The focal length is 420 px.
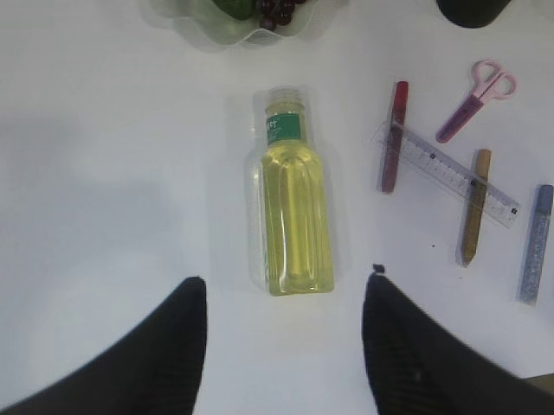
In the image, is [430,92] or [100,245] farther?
[430,92]

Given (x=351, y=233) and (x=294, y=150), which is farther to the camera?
(x=351, y=233)

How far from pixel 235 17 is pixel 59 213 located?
27.2cm

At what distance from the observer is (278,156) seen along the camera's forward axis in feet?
1.319

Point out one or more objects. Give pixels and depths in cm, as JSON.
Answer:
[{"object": "bottle", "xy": [293, 217], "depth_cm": 39.3}]

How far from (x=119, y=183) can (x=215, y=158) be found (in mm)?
100

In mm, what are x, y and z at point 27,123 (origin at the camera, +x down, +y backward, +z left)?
(-73, -449, 261)

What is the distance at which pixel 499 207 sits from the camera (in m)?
0.453

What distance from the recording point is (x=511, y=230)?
452mm

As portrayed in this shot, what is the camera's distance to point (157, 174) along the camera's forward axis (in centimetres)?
44.4

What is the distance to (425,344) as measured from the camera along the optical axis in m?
0.082

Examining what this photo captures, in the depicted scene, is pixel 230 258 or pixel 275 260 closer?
pixel 275 260

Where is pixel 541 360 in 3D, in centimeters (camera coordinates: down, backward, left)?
(16.5, -42.3, -26.0)

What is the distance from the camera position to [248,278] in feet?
1.393

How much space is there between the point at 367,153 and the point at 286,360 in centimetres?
22.9

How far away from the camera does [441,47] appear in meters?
0.501

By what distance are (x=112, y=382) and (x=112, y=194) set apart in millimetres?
393

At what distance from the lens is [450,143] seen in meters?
0.472
